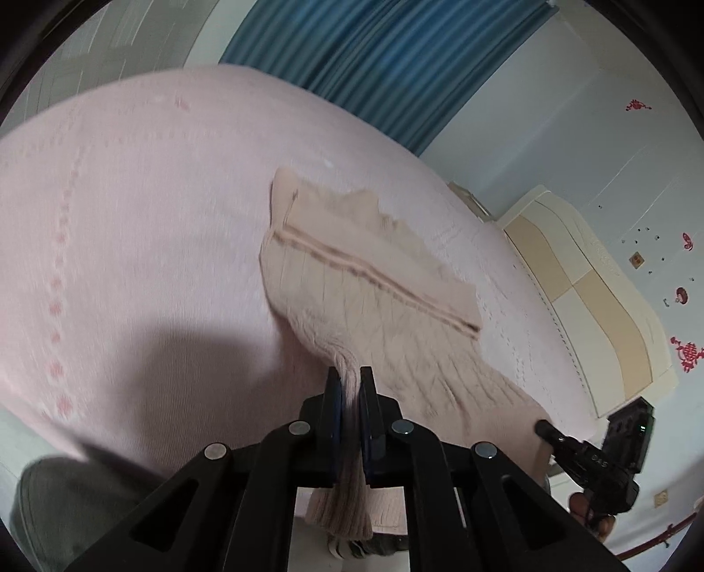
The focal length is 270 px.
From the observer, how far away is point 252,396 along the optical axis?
0.184 meters

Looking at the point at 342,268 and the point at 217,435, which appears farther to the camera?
the point at 342,268

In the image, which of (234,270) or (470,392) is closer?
(234,270)

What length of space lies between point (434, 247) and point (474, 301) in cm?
16.9

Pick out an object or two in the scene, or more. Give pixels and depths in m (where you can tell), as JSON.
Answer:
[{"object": "bed", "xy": [132, 220], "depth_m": 0.200}, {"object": "curtain", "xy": [374, 57]}]

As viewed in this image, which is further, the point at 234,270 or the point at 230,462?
the point at 234,270

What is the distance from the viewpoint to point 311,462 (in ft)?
0.223

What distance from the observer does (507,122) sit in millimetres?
1719

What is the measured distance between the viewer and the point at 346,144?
0.777 metres

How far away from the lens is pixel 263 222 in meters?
0.315

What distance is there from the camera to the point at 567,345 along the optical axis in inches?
45.68

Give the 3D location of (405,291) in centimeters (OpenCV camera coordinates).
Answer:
(8.0, -1.7, 37.4)

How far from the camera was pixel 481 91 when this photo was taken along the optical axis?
1542mm

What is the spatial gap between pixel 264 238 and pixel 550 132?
2.840 m

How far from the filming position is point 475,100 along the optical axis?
161.6 centimetres

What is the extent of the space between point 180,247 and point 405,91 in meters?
2.249

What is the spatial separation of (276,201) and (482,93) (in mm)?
2389

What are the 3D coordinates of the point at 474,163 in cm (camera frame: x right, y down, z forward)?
(118.3, -131.5, 208.5)
